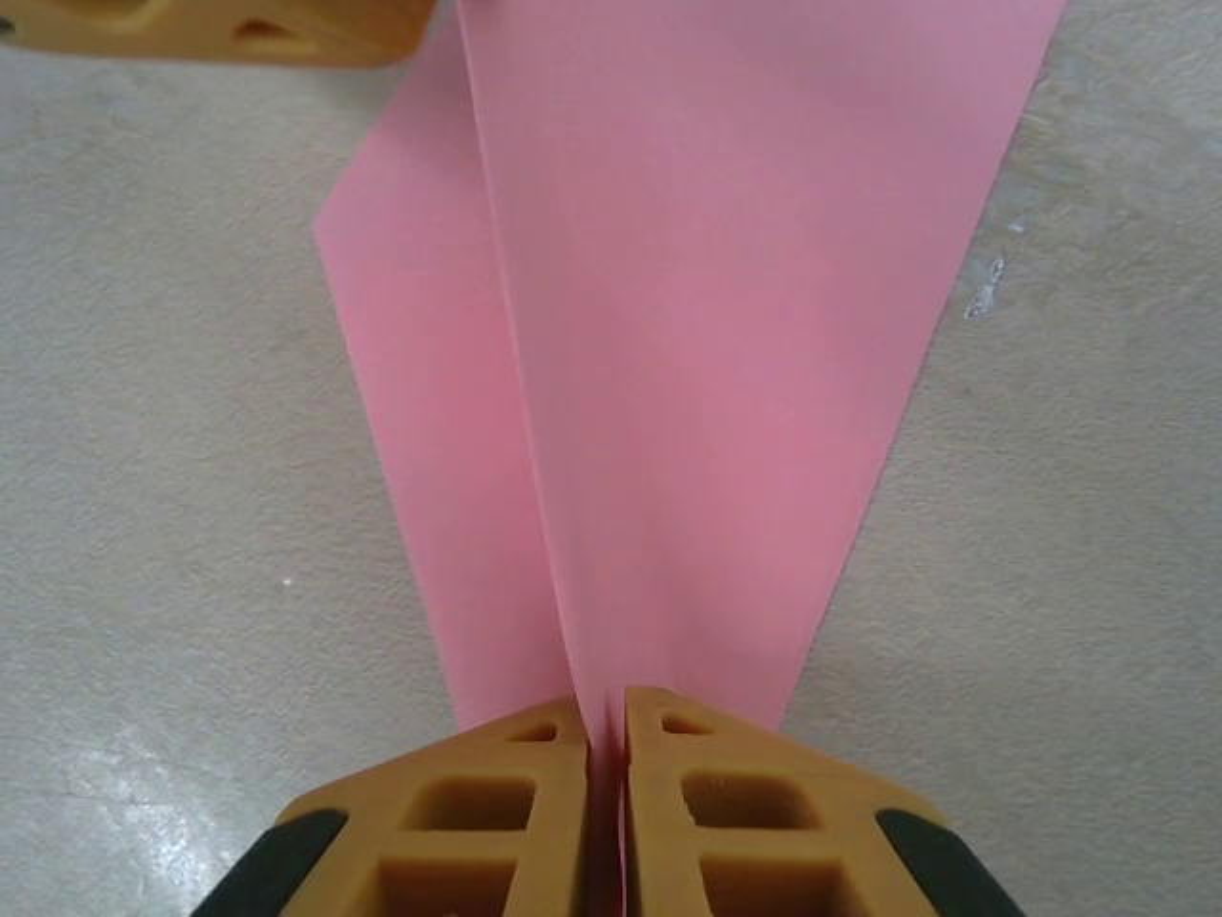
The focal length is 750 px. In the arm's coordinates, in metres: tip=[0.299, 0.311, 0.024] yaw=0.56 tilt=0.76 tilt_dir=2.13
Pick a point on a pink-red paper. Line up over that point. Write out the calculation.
Pink-red paper: pixel (642, 281)
Where the gripper would land: (612, 721)
Offset right in the picture ≈ 0.005 m
Offset up in the picture ≈ 0.065 m
Picture right, in the arm's axes = (cos(yaw), sin(yaw)) = (cos(0.56), sin(0.56)) = (0.847, 0.531)
Picture up, in the arm's axes = (-sin(yaw), cos(yaw)) = (-0.531, 0.847)
Move = offset right · picture right + offset up · picture up = 0.005 · (0.847, 0.531) + 0.065 · (-0.531, 0.847) = (-0.030, 0.058) m
Goal = tip + move = (0.299, 0.311) + (-0.030, 0.058) = (0.269, 0.369) m
Distance to move = √((-0.030)² + 0.058²) = 0.065 m
Already lined up (within 0.02 m)? 0.065 ≥ 0.02, so no
